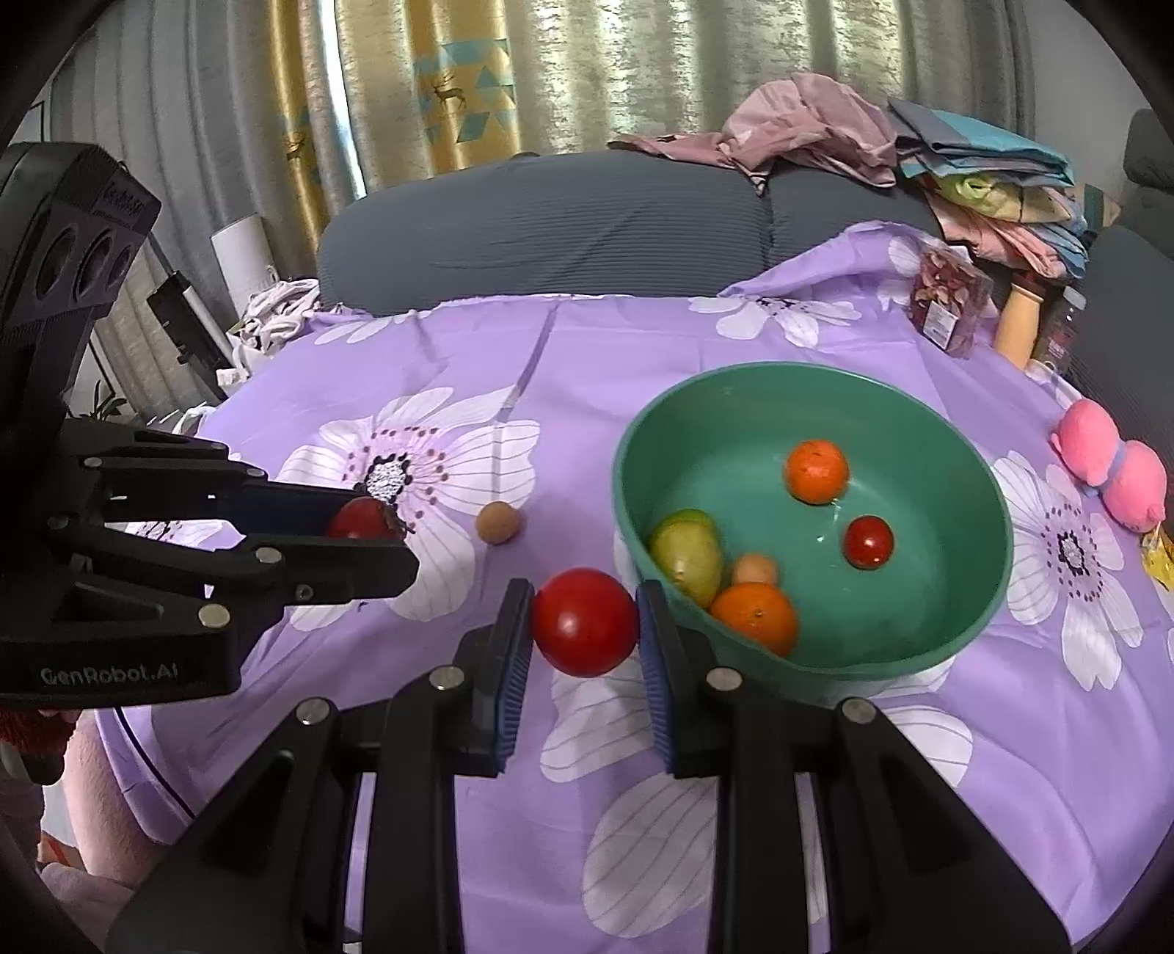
**Which way, closer to the camera or farther from it, must the small red tomato at (868,541) be carried to arrive at the round red tomato at (585,622)? Format: JSON**
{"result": "closer"}

**From what you can see, is the round red tomato at (585,622) narrow enough to fit between fingers opened to 10 millimetres? Format: JSON**
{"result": false}

**Horizontally in the photo, is the path from the small red tomato at (868,541) to the round red tomato at (585,622) to the right or to the left? Format: JSON**
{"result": "left"}

**How should the round red tomato at (585,622) be displaced, using the camera's left/right, up/down and forward/back directions, so that it sits where the green bowl at (954,470) is? Give it in mm. No need to be exact. Use signs: + is right and up and forward. Format: JSON**
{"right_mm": 206, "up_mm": 39, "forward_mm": 87}

**In terms of the image's left and right, which way does the green pear go to reach the small red tomato at (868,541)? Format: JSON**
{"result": "right"}

